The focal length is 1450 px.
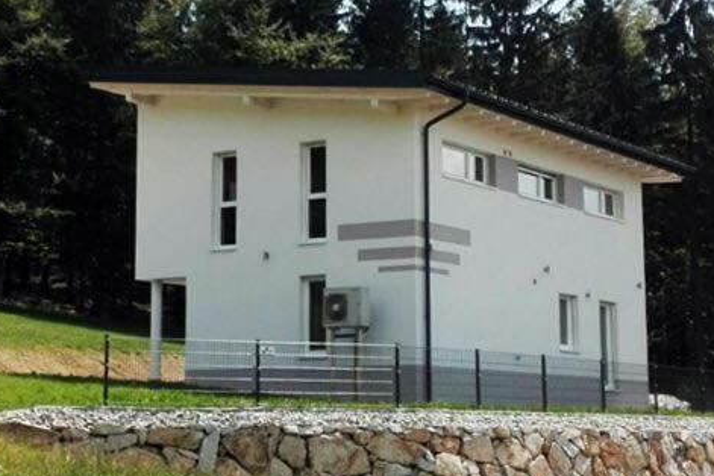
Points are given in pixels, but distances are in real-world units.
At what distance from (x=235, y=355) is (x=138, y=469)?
1020 centimetres

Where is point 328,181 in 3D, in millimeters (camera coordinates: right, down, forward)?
(-560, -1108, 28231)

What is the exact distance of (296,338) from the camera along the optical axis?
92.7ft

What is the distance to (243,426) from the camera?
19074 mm

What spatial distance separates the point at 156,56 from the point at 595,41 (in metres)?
17.8

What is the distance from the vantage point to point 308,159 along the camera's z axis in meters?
28.7

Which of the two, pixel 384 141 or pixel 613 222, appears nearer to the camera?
pixel 384 141

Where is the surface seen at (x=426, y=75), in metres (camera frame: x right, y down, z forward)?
(1.28, -3.00, 26.54)

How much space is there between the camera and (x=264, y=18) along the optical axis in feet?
188

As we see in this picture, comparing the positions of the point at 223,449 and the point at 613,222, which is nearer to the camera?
the point at 223,449

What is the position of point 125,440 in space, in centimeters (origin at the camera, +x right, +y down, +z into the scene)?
(-297, 259, 1882)

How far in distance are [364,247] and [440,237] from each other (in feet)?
4.80

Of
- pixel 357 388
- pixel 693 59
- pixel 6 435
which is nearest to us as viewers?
pixel 6 435

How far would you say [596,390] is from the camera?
29393 millimetres

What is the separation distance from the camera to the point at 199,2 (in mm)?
59132

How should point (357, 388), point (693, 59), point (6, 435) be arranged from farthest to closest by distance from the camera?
1. point (693, 59)
2. point (357, 388)
3. point (6, 435)

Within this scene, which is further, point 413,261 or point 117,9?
point 117,9

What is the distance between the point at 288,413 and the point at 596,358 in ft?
46.7

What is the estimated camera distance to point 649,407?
29809 mm

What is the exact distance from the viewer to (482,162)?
29767 mm

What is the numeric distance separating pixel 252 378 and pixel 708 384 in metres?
10.8

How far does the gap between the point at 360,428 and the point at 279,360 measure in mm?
7262

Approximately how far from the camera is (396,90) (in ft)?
87.9
